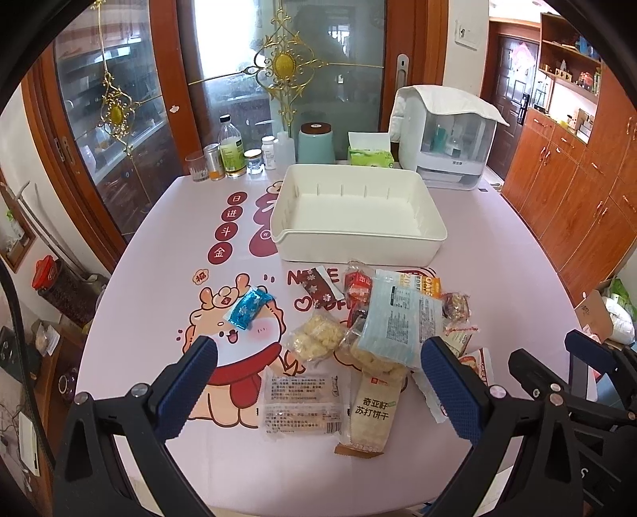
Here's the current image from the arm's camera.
From where the picture was taken, the white covered appliance at [446, 139] is about 527 mm away.
distance from the empty white bin at [354, 210] to the teal canister at [315, 142] is roughly 235 mm
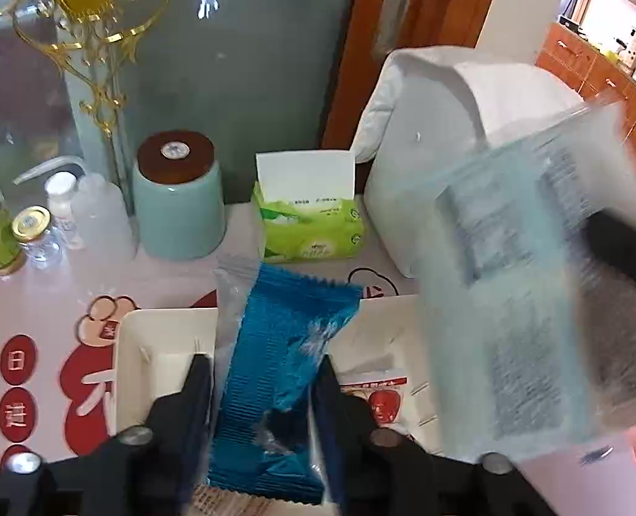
From where the picture was taken, the white tray at [160, 347] is about 358 mm away.
distance from the cloth-covered white appliance at [442, 133] to the teal jar at [178, 206] is roughly 289 mm
